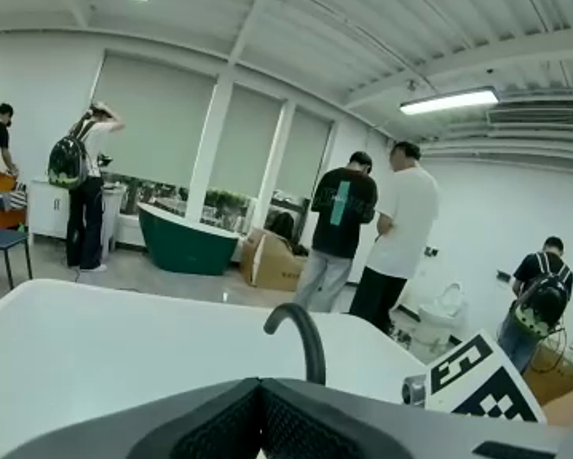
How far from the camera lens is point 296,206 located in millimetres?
3636

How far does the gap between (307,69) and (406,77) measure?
4.004ft

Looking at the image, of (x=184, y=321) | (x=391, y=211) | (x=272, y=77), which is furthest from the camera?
(x=272, y=77)

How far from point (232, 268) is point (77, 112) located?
283.6cm

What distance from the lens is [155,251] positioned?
2310 mm

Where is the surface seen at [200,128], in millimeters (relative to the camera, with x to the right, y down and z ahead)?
(-1083, -1345, 2935)

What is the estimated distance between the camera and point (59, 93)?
6.667ft

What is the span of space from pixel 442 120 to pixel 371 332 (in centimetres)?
336.9

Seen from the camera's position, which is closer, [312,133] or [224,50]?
[224,50]

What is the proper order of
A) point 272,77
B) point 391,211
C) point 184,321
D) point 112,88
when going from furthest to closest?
point 272,77, point 112,88, point 391,211, point 184,321

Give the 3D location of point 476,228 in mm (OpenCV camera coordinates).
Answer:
(2445, -74, 2758)

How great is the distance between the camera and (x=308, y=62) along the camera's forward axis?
2.74 m

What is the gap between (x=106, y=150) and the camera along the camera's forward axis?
8.125ft

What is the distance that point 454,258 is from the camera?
294.3 centimetres

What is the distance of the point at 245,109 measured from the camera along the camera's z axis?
309.8 cm

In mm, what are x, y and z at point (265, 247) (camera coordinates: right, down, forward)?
(-227, 201, 2653)

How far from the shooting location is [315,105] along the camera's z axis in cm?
339.4

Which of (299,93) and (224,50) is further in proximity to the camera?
(299,93)

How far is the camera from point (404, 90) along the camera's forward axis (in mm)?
2487

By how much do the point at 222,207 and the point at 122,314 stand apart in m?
2.65

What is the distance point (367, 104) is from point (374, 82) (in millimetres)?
558

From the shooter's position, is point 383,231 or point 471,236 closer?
point 383,231

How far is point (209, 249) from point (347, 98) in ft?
9.04
